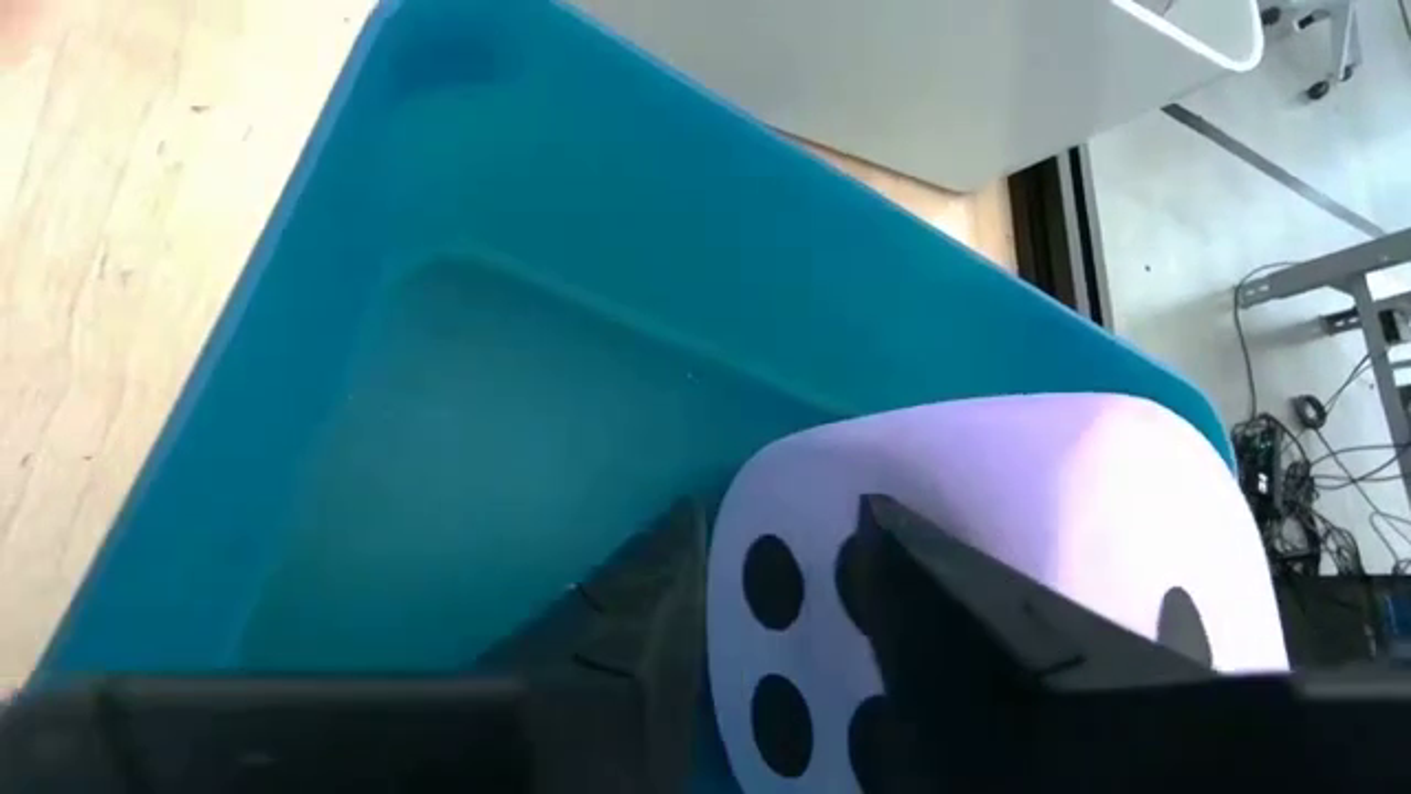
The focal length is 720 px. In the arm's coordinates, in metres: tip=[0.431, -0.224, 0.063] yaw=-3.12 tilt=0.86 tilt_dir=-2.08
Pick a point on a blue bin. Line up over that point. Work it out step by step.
Blue bin: at (576, 290)
Going straight down, the gripper lands at: (629, 563)
Error right in the picture: about -0.020 m
Error up in the picture: about 0.055 m
Picture right, in the arm's axes = (cos(yaw), sin(yaw)) = (cos(-3.12), sin(-3.12)) = (-1.000, -0.022)
Picture up, in the arm's axes = (-sin(yaw), cos(yaw)) = (0.022, -1.000)
Move = error right * picture right + error up * picture up = -0.020 * (-1.000, -0.022) + 0.055 * (0.022, -1.000) = (0.021, -0.055) m
Goal = tip + move = (0.431, -0.224) + (0.021, -0.055) = (0.452, -0.279) m
Distance to move = sqrt(0.021^2 + (-0.055)^2) = 0.059 m
Lined up before moving (within 0.02 m)? 0.059 >= 0.02, so no
